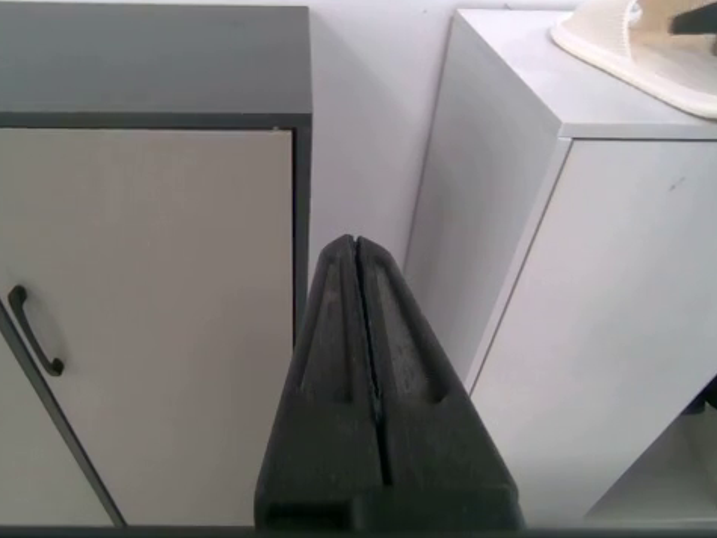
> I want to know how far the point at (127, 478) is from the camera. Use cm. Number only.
68.4
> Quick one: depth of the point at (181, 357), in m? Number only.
0.508
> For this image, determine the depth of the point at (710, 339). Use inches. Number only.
22.4
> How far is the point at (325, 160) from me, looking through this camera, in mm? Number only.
745
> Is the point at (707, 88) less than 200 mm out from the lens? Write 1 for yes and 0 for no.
0
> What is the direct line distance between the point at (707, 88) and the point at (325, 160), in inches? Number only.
18.1
